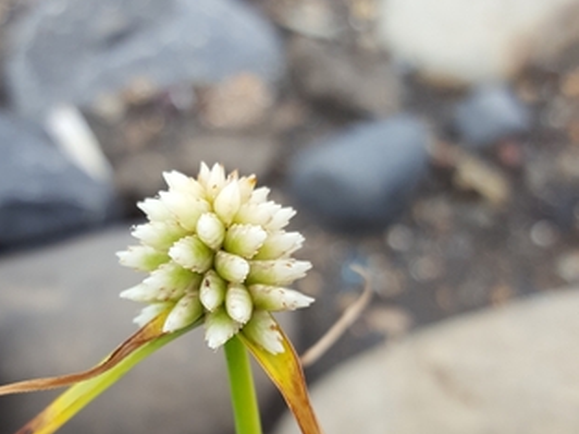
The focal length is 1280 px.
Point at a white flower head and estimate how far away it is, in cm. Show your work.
Position in the image: (217, 257)
Endpoints: (145, 200), (282, 344)
Size in the image = √((282 − 145)² + (344 − 200)²) = 199 px
Physical size ≈ 1.4 cm
Depth = focal length × physical size / size in the image = 1280 × 1.4 / 199 = 9.0 cm
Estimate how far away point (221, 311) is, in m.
0.086
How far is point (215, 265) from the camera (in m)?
0.088
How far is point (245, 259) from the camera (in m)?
0.087
